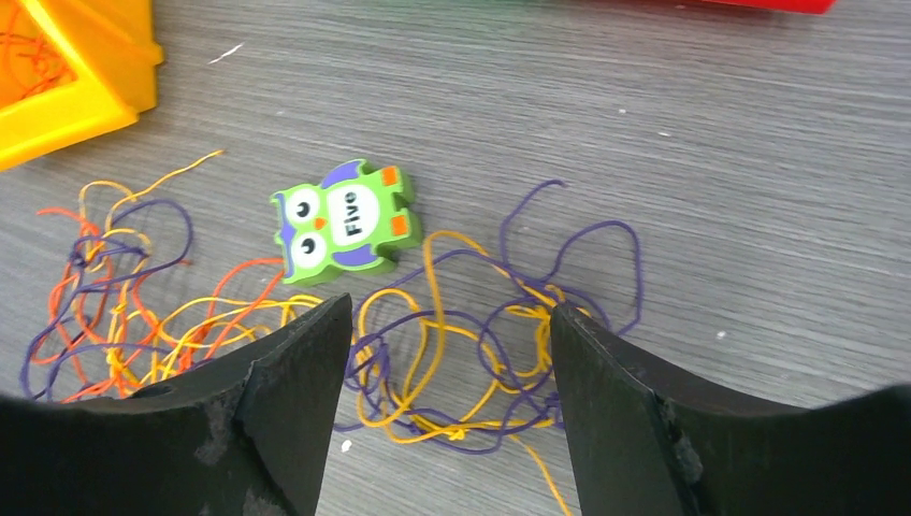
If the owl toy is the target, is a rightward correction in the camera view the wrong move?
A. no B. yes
B

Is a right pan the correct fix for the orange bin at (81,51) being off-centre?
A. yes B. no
B

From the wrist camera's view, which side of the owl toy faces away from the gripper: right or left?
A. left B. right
A

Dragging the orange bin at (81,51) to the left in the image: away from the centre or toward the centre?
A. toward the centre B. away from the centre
B

